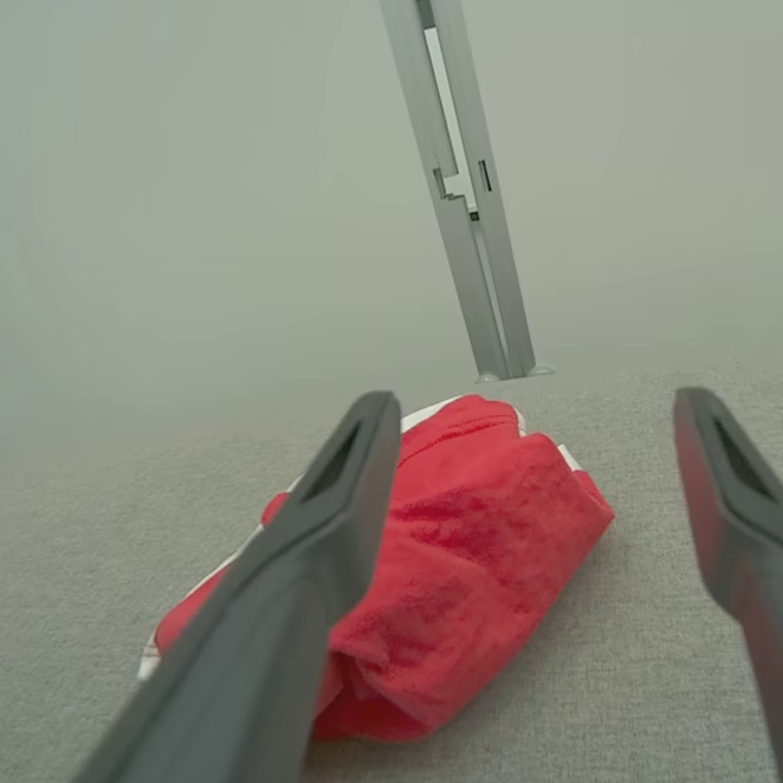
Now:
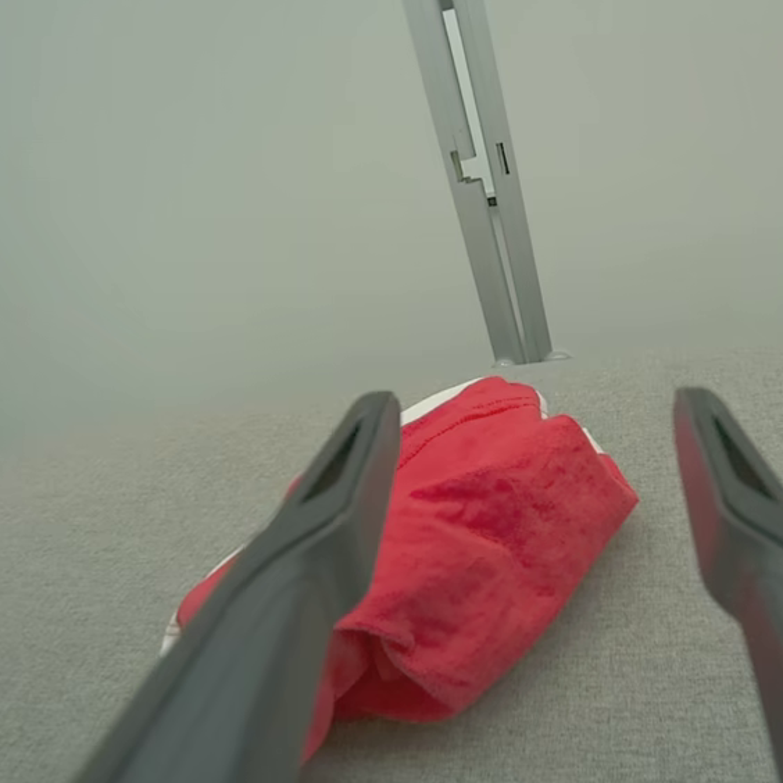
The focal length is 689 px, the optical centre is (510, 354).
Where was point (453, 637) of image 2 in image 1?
[428, 656]
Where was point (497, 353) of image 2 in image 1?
[481, 368]
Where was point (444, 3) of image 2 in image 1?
[426, 22]
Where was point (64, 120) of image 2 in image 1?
[46, 137]
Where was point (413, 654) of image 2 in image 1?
[388, 673]
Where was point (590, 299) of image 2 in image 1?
[573, 314]
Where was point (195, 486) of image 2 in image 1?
[175, 505]
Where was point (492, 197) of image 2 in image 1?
[474, 212]
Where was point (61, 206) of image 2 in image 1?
[43, 223]
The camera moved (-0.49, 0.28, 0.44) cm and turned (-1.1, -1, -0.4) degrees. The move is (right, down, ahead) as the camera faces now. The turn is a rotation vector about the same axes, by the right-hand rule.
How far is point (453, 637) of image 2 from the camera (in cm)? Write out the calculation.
In image 1: (428, 656)
Lens distortion: small
Without the rotation = (428, 656) rotated by (1.1, 1, 0.4) degrees = (439, 639)
Shift in x = 439 - 453 = -14 px
Pixels from centre = 439 - 510 = -71 px
Depth = (focal length * move right - pixels from centre * move ahead) / shift = (689 * (-0.49) - (-71) * 0.44) / (-14) = (-337.61 - (-31.24)) / (-14) = -306.37 / (-14) = 21.9 cm
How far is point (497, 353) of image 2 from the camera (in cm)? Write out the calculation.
In image 1: (481, 368)
Lens distortion: small
Without the rotation = (481, 368) rotated by (1.1, 1, 0.4) degrees = (493, 355)
Shift in x = 493 - 497 = -4 px, too small to triangulate
Estimated depth ≈ 88.3 cm
